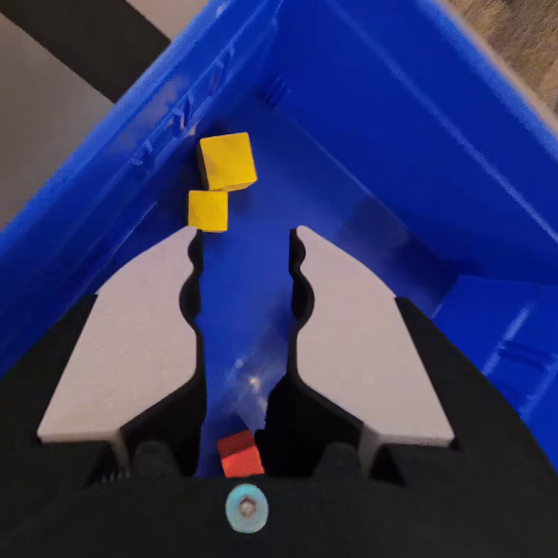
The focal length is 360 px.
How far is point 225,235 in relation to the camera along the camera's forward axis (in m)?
0.21

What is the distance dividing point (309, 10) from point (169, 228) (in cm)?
12.2

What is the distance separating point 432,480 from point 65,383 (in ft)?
0.22

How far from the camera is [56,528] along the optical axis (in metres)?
0.05

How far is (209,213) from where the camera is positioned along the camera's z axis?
0.592ft

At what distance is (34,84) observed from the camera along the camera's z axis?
0.555 feet

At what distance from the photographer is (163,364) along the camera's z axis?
0.243 feet

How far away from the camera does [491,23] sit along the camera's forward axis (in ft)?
3.66

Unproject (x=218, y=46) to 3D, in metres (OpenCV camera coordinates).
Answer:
(-0.021, -0.078, 0.115)

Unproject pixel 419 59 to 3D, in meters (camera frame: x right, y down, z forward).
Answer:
(0.051, -0.083, 0.137)

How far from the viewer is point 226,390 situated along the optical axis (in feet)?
0.70

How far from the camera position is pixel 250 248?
211 millimetres

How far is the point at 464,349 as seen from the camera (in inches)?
8.74

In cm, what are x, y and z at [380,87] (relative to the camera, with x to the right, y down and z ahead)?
(4.2, -8.3, 15.7)
